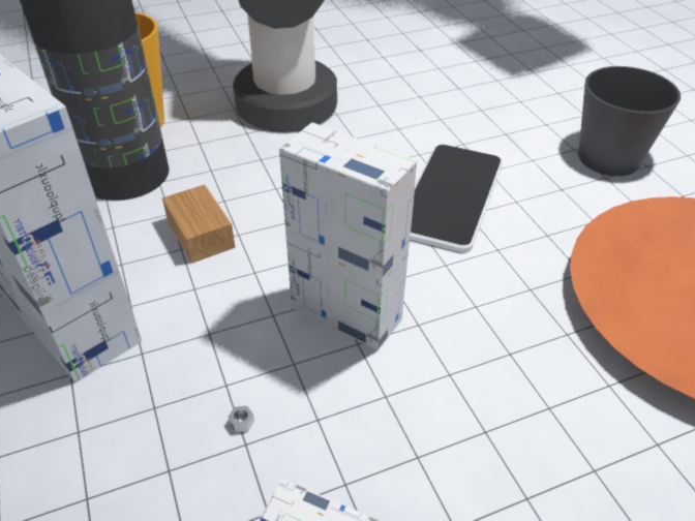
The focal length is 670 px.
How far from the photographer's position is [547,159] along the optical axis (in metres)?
0.713

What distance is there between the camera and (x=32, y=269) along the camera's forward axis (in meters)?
0.425

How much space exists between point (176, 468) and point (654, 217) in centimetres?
47.1

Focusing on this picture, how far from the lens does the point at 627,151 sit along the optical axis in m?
0.664

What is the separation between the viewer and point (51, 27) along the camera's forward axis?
536 millimetres

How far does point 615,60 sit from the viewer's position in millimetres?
872

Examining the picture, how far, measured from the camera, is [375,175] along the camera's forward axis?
0.427m

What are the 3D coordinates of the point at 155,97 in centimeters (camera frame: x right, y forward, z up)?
(-20.6, 72.0, 17.5)

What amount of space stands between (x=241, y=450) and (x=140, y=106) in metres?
0.330

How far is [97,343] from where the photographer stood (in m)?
0.499

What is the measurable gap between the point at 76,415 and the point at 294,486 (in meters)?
0.172

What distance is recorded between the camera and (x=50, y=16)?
529 mm

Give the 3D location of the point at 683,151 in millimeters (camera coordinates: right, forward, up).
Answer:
(364, 725, 118)

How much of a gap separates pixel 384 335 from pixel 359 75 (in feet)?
1.404

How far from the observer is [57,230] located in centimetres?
42.3

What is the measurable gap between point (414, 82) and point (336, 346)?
1.396 feet

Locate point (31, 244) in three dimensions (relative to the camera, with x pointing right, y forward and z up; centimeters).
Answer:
(-19.6, 41.5, 1.0)

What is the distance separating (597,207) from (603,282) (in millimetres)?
118
